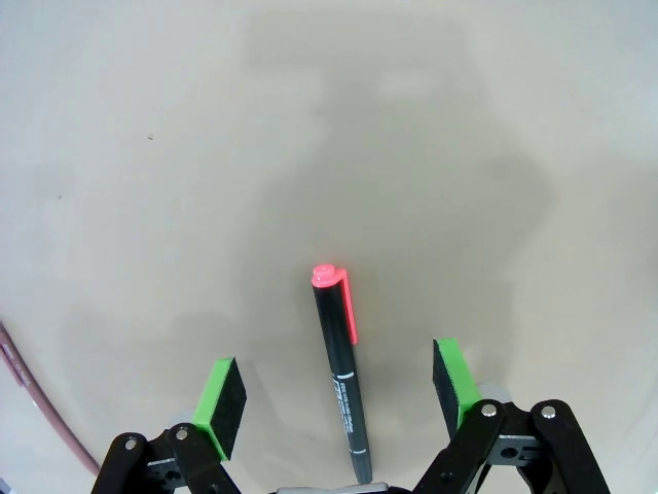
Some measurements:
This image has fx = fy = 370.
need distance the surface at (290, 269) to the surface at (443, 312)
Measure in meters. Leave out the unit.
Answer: 0.066
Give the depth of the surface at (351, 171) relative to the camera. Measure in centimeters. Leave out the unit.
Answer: 13.2
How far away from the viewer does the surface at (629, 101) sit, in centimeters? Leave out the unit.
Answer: 11.4
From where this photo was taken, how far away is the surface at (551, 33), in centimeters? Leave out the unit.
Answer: 10.8
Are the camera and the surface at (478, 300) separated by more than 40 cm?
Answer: No
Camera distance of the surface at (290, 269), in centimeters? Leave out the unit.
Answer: 14.6
